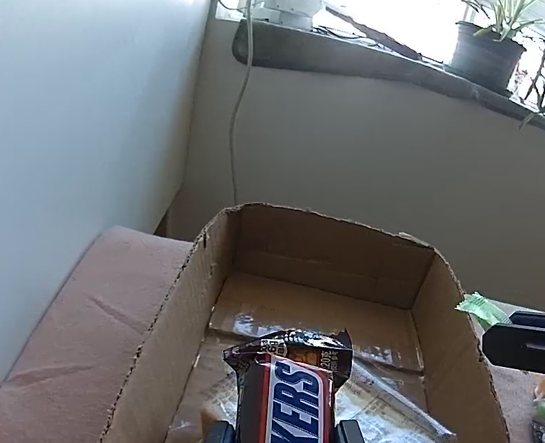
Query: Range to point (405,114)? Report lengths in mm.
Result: approximately 725 mm
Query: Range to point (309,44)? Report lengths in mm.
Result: approximately 688 mm
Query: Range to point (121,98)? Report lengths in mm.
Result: approximately 377 mm
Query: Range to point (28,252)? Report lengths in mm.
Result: approximately 244 mm
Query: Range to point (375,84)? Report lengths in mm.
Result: approximately 710 mm
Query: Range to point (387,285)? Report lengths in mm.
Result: approximately 334 mm
